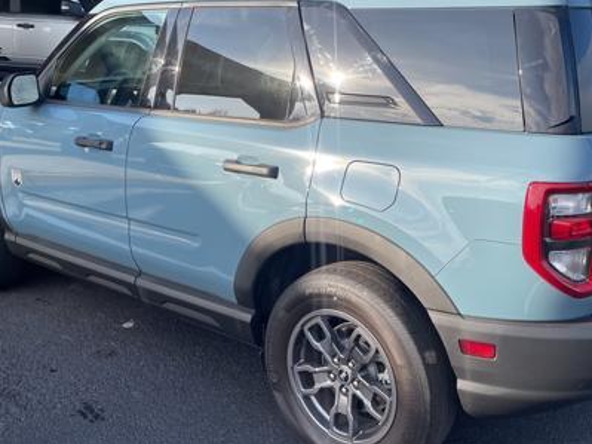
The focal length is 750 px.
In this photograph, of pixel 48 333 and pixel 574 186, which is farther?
pixel 48 333

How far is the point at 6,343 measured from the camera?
12.9 ft

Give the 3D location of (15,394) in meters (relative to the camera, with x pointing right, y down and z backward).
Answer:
(-1.24, 0.76, -3.43)

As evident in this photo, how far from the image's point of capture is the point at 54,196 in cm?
386

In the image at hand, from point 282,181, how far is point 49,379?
1.59 metres

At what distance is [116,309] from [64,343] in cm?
48

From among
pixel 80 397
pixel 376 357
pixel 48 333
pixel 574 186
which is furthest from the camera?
pixel 48 333

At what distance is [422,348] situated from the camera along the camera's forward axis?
252 centimetres

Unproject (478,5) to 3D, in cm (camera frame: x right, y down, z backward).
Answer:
(61, -72, -245)

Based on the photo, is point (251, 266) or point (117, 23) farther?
point (117, 23)

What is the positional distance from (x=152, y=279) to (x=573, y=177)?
1975 mm

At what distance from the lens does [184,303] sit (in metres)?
3.31

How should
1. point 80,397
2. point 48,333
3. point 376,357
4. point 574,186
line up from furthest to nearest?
1. point 48,333
2. point 80,397
3. point 376,357
4. point 574,186

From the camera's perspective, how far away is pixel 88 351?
3.85m

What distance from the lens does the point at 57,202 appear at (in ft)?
12.6

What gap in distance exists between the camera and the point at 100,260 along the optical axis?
3.72 metres

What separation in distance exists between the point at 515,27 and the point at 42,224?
2681 millimetres

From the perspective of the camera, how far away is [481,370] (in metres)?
2.43

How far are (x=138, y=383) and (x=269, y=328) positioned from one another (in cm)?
88

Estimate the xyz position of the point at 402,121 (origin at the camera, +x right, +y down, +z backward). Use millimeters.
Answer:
(371, -350, -2574)

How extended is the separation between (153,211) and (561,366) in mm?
1842

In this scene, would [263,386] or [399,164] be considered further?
[263,386]

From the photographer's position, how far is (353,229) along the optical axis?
2606 millimetres
